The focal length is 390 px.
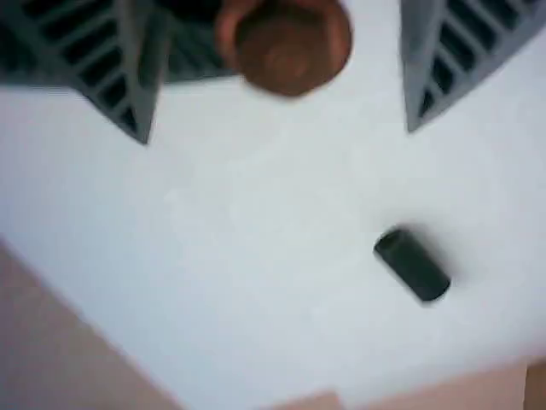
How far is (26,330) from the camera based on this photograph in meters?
0.25

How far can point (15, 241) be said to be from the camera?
0.27 meters

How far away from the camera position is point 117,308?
267mm

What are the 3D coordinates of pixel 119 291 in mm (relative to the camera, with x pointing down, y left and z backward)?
(64, 101, -273)

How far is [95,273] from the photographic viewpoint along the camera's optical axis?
0.900 feet

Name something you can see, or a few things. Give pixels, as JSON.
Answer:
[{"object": "loose black sleeve", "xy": [411, 266]}]

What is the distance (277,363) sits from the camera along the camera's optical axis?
0.899 ft

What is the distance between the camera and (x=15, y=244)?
0.879ft

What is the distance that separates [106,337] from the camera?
0.26 m

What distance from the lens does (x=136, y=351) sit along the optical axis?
257 mm

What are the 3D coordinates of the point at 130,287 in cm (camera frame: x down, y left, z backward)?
(6.2, 9.4, -27.7)
